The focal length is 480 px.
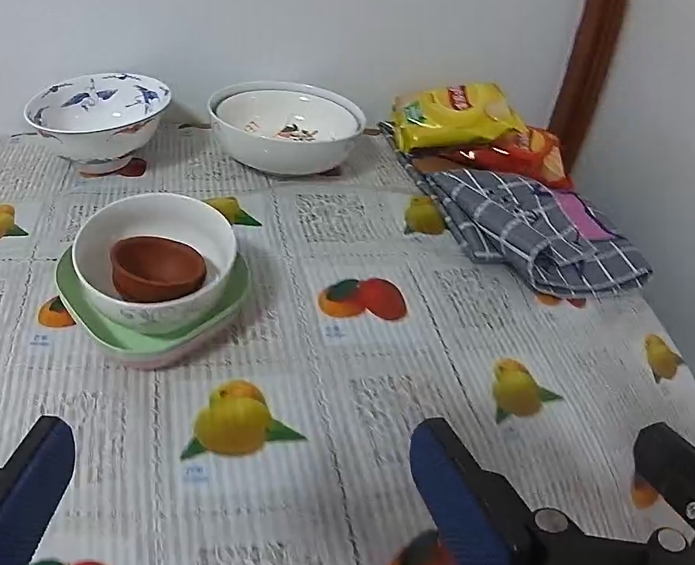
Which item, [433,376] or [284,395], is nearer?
[284,395]

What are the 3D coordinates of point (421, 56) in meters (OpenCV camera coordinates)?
(0.128, -0.345, 0.678)

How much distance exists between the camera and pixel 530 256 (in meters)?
0.45

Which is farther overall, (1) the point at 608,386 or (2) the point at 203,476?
(1) the point at 608,386

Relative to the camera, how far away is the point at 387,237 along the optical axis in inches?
20.48

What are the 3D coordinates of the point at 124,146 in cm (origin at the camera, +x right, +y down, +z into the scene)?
(-24.1, -15.4, 47.2)

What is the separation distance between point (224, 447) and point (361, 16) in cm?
59.0

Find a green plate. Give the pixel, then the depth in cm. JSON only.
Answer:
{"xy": [231, 311], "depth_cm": 34.9}

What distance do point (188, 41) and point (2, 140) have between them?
0.30 m

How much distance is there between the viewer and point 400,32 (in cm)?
64.3

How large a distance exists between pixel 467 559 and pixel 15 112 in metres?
0.72

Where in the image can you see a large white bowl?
(287, 129)

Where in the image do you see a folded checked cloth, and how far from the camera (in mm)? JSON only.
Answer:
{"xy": [529, 229], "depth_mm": 470}

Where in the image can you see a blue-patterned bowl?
[97,121]

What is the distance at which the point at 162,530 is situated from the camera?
252mm

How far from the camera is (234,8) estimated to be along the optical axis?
0.55 meters

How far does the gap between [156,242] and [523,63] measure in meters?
0.69

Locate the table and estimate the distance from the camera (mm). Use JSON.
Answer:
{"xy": [328, 377], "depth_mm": 371}

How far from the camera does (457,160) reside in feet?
2.20

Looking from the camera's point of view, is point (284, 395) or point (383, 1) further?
point (383, 1)

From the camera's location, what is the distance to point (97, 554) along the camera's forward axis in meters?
0.23

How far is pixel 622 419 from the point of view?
0.41 metres

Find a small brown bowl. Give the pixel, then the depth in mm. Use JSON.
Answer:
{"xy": [159, 268], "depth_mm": 342}
